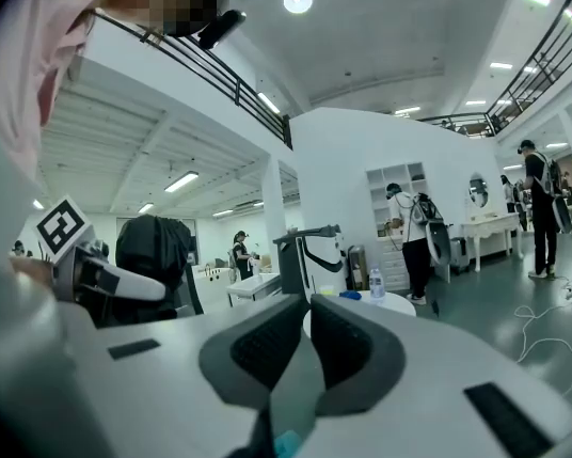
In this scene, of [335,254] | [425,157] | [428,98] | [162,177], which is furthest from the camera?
[428,98]

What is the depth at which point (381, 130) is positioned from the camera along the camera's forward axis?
7.698 ft

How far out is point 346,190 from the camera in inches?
106.19

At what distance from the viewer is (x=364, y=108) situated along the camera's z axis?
516.6 cm

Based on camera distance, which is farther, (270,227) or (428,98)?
(428,98)

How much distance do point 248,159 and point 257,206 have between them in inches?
115.20

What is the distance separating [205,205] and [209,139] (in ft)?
13.881

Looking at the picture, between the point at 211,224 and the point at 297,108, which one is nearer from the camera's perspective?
the point at 297,108

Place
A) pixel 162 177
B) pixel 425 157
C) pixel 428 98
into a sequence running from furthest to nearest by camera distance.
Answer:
pixel 428 98
pixel 162 177
pixel 425 157

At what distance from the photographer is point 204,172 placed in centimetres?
322.3

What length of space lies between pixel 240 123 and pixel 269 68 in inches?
109.58

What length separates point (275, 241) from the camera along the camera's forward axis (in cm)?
186.7

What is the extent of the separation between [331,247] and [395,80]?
6.661 metres

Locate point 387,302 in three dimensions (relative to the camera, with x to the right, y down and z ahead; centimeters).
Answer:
(49.5, 37.6, 68.0)

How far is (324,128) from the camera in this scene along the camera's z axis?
9.409ft

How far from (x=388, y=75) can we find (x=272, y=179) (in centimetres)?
602.4

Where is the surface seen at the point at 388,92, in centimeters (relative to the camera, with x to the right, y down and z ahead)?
(390.0, -525.5, 422.8)

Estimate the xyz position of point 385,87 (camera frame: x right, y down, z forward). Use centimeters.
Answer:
(360.6, -522.5, 399.2)

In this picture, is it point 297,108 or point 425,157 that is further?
point 297,108

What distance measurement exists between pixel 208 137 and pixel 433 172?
367.6 cm

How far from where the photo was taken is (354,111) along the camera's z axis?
8.423 ft

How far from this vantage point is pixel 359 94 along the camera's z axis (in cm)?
457.8

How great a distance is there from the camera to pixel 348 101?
4985mm
